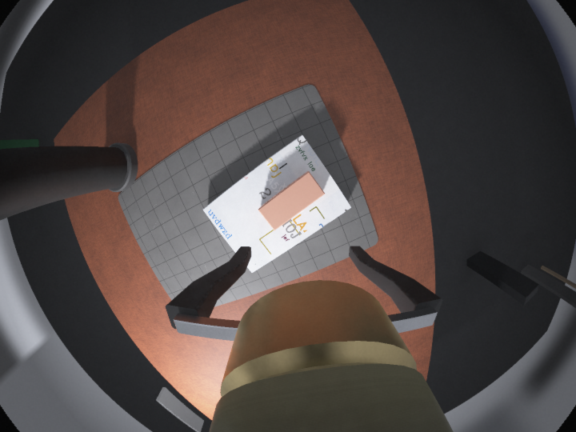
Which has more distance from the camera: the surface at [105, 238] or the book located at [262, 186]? Comparing how far the book located at [262, 186] and the surface at [105, 238] are from the camera, the farther is the surface at [105, 238].
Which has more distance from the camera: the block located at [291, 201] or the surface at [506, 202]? Comparing how far the surface at [506, 202] and the block located at [291, 201] are from the camera, the farther is the surface at [506, 202].
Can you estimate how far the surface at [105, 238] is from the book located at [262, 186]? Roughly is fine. The actual distance between the book located at [262, 186] and the surface at [105, 238] is close to 37 centimeters.
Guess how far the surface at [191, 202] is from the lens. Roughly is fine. The camera sees the surface at [191, 202] at a depth of 32 centimeters.
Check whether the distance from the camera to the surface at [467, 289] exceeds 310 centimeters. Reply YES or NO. NO
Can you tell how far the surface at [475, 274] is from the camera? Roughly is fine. In camera coordinates, the surface at [475, 274] has a depth of 122 centimeters.
